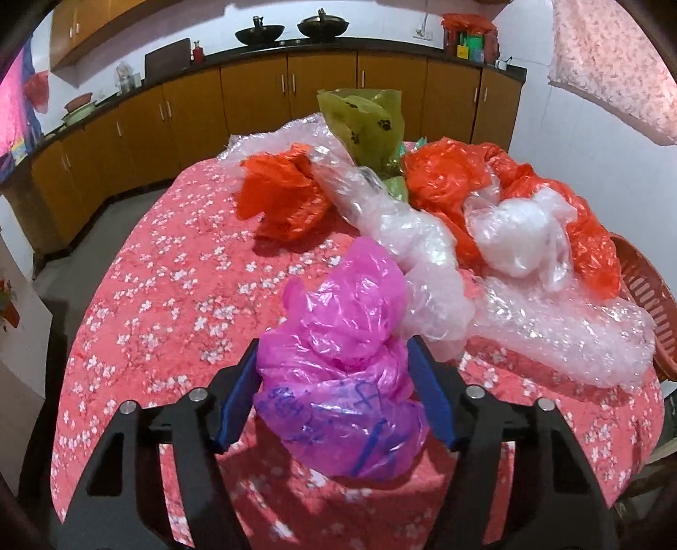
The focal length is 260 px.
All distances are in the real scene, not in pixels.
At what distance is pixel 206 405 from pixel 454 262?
0.479 feet

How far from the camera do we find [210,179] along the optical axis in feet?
1.034

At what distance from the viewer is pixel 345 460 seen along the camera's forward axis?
0.075 metres

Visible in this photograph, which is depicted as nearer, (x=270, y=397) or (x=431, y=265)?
(x=270, y=397)

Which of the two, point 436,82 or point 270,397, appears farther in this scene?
point 436,82

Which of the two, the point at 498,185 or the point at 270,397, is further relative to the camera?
the point at 498,185

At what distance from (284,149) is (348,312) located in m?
0.221

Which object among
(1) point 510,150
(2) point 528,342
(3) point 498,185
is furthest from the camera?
(1) point 510,150

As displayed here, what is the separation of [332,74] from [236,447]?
1.550 m

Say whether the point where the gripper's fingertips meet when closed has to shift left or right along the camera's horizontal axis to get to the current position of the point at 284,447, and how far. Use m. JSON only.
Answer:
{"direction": "left", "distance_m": 0.026}

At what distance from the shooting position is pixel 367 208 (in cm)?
17.3

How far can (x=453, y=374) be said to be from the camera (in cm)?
8.1

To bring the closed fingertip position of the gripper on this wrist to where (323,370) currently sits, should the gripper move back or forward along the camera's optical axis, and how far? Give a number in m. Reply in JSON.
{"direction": "back", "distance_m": 0.039}

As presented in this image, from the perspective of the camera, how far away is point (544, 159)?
1.138 metres

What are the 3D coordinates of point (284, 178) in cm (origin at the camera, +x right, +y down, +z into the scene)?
(-3.8, -6.9, 17.4)

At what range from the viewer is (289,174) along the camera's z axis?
17.5 cm

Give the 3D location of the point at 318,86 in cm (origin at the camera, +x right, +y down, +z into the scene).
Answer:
(-10.9, -103.5, 115.6)

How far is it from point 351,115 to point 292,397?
0.216 meters

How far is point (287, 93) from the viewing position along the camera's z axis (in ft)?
3.825

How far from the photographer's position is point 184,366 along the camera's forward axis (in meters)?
0.131

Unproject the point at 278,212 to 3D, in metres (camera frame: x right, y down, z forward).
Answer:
(-0.045, -0.047, 0.189)

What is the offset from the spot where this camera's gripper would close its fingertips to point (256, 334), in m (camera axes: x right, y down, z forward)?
(-0.050, 0.001, 0.019)

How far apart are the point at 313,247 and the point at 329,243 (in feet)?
0.043

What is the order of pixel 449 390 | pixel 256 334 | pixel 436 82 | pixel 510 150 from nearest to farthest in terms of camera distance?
pixel 449 390, pixel 256 334, pixel 436 82, pixel 510 150

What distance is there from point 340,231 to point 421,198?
7.3 centimetres

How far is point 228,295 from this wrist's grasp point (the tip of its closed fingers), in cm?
9.0

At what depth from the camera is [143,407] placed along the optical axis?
0.354 feet
